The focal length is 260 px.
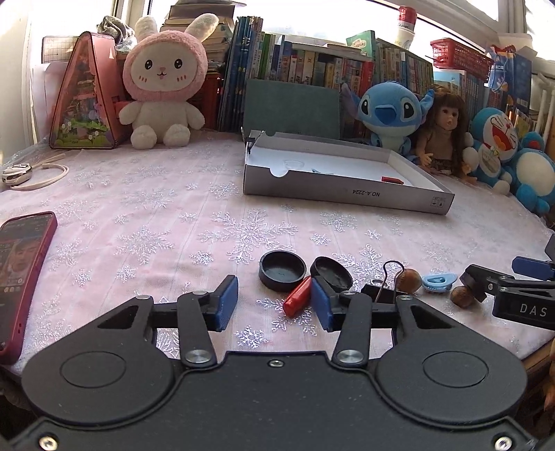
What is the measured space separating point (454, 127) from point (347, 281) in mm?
571

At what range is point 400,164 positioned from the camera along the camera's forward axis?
0.469 metres

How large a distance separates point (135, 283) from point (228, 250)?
0.079 m

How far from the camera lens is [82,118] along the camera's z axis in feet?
1.266

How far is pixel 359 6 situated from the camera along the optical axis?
2.025 feet

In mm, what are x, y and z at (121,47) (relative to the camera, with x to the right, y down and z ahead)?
(-411, -454, 485)

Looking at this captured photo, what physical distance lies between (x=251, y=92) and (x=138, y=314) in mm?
539

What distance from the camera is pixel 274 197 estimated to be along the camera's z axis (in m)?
0.301

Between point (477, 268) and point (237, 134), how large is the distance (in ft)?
1.720

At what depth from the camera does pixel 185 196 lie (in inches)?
10.83

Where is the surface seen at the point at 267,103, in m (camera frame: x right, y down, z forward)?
(-0.018, -0.249, 0.524)

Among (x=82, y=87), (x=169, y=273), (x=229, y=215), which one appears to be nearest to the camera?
(x=169, y=273)

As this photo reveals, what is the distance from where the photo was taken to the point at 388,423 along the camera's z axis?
0.118 ft

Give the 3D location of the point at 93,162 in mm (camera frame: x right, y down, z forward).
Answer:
(-299, -91, 340)

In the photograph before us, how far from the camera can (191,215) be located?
24.4 centimetres

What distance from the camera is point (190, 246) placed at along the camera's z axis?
0.203m

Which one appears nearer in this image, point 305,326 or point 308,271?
point 305,326

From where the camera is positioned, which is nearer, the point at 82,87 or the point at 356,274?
the point at 356,274

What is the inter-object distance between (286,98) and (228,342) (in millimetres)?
521

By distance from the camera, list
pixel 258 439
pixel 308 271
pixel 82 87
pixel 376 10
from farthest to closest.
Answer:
pixel 376 10 > pixel 82 87 > pixel 308 271 > pixel 258 439

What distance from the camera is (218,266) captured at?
187mm

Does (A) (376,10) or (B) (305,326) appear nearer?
(B) (305,326)

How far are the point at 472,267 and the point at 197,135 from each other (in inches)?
20.97
